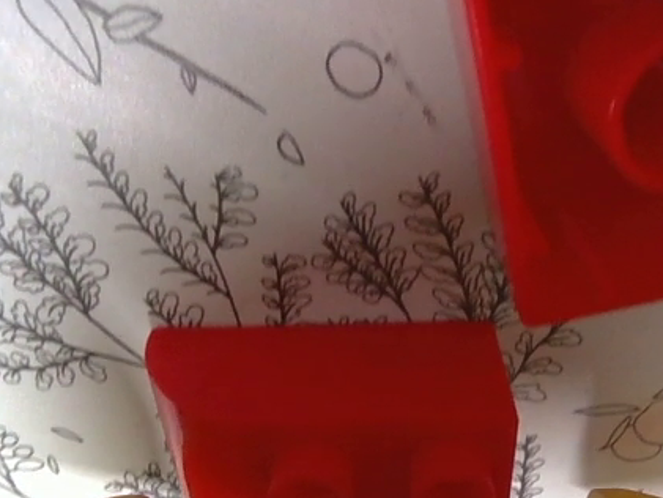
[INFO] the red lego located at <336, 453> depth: 71 mm
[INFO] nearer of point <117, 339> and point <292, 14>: point <292, 14>
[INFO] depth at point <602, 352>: 84 mm
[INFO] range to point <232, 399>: 75 mm
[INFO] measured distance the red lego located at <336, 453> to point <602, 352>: 41 mm
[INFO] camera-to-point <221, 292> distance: 84 mm
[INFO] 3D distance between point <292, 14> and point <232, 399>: 45 mm
